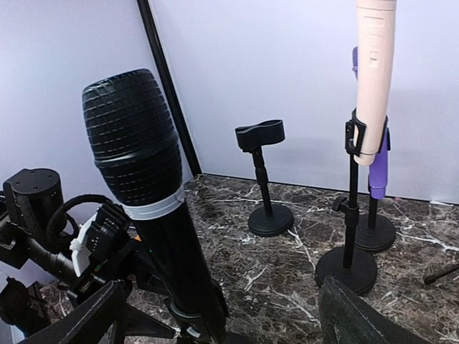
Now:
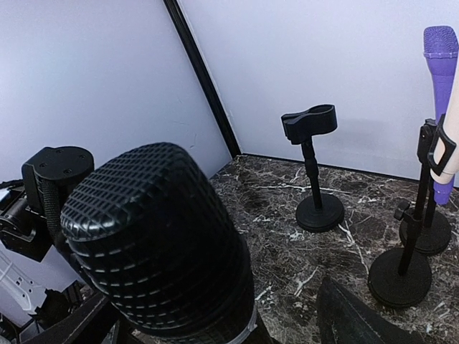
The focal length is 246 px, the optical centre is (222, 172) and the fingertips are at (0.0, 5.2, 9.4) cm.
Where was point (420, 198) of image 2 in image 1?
[353, 188]
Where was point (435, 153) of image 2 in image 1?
[354, 138]
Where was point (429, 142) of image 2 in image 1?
[350, 133]
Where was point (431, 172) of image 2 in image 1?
[354, 157]
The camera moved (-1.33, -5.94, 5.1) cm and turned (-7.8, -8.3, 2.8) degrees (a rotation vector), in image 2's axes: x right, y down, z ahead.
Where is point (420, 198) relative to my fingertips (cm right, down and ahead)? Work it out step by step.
In image 1: (353, 188)
Lens distortion: too large to triangulate
Depth ≈ 22.4 cm
Right of the camera ≈ 23.4 cm
Down from the camera ≈ 3.1 cm
Offset = (right, down, depth) - fingertips = (23.4, 3.1, 22.4) - (0.0, 5.2, 9.4) = (23.4, -2.1, 13.0) cm
Would closing now pinch that exact spot? no
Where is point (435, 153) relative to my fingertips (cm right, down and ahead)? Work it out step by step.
In image 1: (354, 138)
Lens distortion: significant, but it mostly cancels in the depth
With the camera's turn undone = (354, 138) rotated by (7.8, 8.3, -2.8) degrees = (407, 89)
Shift in y = 89 - 153 = -64 px
Pixels from centre = 89 - 172 = -83 px
Depth = (focal length · move down - pixels from centre · move ahead) / shift = (246 · (-5.94) - (-83) · 5.1) / (-64) = (-1461.24 - (-423.3)) / (-64) = -1037.94 / (-64) = 16.2 cm
Right of the camera ≈ 19.0 cm
Down from the camera ≈ -1.8 cm
Offset = (right, down, depth) - fingertips = (19.0, -1.8, 16.2) - (0.0, 5.2, 9.4) = (19.0, -7.0, 6.8) cm
Would closing now pinch that exact spot? no
